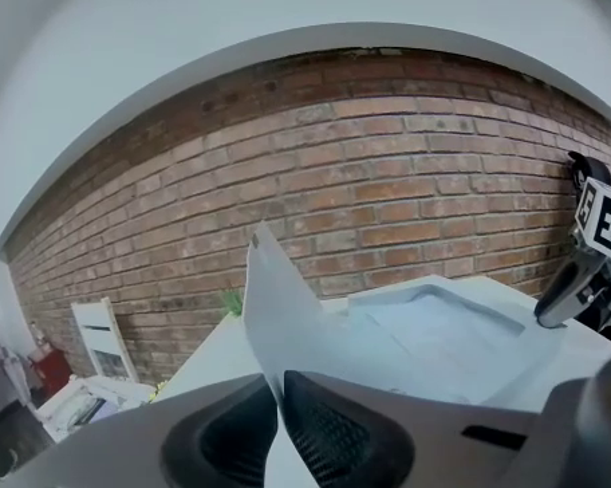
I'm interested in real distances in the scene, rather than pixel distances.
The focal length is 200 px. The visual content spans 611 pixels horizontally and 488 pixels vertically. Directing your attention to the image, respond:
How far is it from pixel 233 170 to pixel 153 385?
101.0 cm

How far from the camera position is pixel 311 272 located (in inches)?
21.88

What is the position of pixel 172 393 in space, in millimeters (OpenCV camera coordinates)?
(-216, 242, 231)

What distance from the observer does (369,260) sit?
1.793 ft

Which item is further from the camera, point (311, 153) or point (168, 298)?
point (168, 298)

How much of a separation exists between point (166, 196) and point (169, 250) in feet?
0.561

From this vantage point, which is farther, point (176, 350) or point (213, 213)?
point (176, 350)

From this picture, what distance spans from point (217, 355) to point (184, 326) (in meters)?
0.367

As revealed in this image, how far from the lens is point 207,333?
0.590 meters

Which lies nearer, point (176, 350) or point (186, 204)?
point (186, 204)

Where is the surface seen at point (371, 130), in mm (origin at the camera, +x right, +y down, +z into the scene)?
(178, -303, 509)

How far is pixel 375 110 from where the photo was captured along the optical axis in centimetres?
50.2

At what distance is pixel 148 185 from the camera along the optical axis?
21.25 inches

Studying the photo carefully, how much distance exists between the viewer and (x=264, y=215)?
21.34 inches

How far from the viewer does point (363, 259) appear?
1.793ft

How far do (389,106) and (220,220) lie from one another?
0.565m

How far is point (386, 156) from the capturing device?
51.5cm

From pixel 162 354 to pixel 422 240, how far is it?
1.009 meters

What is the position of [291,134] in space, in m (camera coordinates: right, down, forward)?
(-0.032, -0.293, 0.517)

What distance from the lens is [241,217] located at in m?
0.545

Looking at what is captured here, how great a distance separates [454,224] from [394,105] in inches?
14.43
